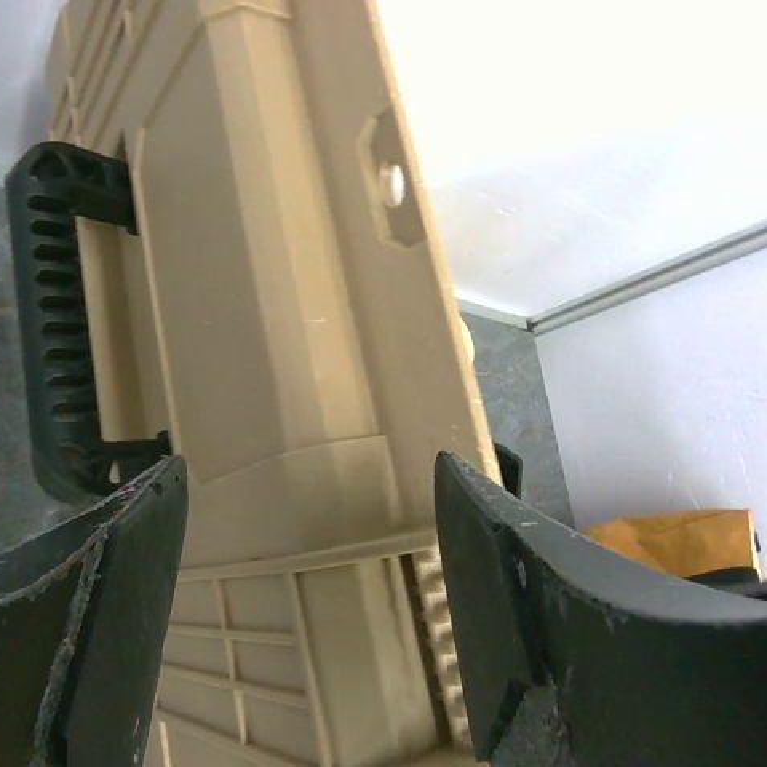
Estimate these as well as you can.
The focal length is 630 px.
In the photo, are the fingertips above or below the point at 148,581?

above

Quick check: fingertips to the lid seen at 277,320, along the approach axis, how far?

approx. 0.05 meters

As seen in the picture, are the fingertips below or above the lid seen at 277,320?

below

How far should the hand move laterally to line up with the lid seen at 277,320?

left: 0.01 meters

